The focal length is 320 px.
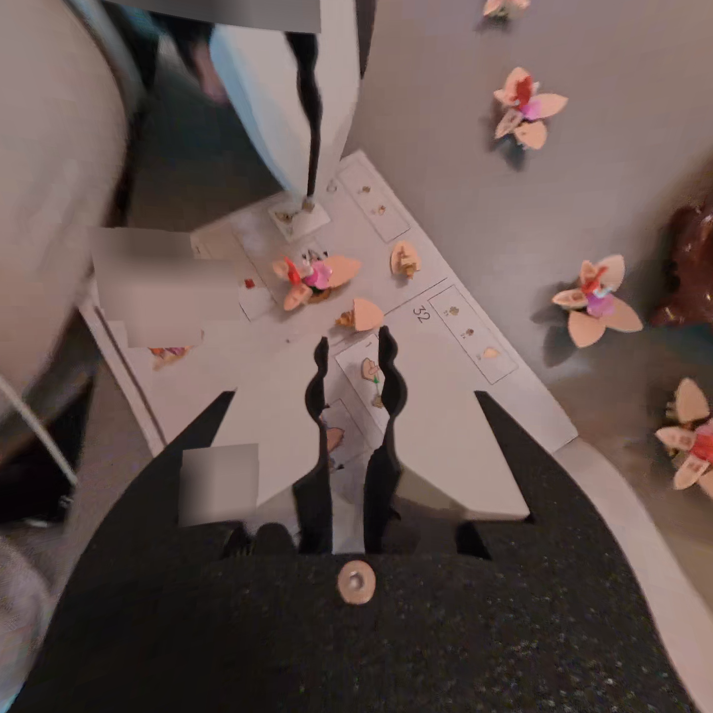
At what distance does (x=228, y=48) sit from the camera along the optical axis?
4.29 inches

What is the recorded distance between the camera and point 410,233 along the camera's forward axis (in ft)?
0.597

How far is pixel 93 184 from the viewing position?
0.170 metres

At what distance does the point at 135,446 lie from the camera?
15.5 cm

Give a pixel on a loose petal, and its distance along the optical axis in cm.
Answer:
(363, 314), 16.2 cm

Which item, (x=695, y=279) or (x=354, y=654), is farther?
(x=695, y=279)

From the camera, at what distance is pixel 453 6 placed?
0.226 metres

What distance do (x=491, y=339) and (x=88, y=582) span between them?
167 millimetres

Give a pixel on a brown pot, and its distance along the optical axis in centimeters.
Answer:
(705, 267), 14.6 centimeters

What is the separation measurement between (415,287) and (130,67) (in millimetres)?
210

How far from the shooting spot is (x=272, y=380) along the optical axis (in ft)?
0.319

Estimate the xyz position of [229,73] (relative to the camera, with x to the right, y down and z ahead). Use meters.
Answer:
(-0.044, -0.099, 0.115)

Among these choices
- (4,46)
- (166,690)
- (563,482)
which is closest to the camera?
(166,690)

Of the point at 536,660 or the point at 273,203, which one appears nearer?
the point at 536,660

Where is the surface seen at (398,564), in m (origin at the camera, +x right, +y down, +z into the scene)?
(0.007, 0.033, 0.051)

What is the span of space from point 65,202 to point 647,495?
0.310 m

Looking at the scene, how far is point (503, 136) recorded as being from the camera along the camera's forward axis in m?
0.198

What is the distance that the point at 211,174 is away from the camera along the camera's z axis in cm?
19.4

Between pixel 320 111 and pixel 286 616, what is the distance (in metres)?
0.158

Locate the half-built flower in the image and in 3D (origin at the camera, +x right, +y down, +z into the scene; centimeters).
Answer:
(314,279), at (-2.1, -3.9, 16.3)
